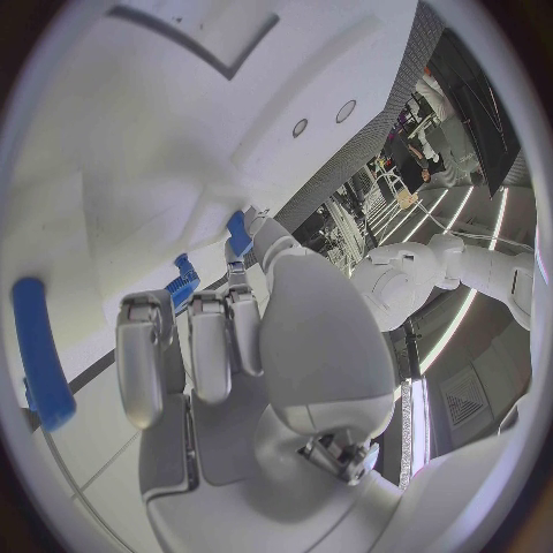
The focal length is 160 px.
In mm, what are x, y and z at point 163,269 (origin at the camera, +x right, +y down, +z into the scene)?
(-99, -6, 122)

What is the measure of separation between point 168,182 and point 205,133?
0.026 meters

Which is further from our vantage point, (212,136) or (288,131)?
(288,131)

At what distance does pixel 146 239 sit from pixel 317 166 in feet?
0.631

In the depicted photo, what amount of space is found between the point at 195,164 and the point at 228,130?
2.1 cm

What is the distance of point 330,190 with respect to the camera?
0.425m

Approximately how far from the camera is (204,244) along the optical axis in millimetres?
148

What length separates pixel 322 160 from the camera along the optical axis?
0.166 m

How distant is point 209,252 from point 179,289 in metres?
0.050

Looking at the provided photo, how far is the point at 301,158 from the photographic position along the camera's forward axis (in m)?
0.126

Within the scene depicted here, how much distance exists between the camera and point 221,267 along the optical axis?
0.933ft

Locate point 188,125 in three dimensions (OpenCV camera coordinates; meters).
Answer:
(-0.033, -0.049, 0.046)

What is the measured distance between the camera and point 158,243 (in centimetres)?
9.1

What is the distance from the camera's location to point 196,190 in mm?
80

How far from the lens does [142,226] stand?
6.7cm

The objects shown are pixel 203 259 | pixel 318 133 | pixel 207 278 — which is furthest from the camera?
pixel 207 278

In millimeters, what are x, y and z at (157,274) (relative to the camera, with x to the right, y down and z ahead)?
(-104, -1, 120)

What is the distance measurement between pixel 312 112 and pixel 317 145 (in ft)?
0.163

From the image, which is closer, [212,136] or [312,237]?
[212,136]

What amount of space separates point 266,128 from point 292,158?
50 mm

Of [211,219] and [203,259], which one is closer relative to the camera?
[211,219]

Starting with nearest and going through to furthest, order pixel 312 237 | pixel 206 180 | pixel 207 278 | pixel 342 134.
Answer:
1. pixel 206 180
2. pixel 342 134
3. pixel 207 278
4. pixel 312 237

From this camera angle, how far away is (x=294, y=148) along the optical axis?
0.104 m
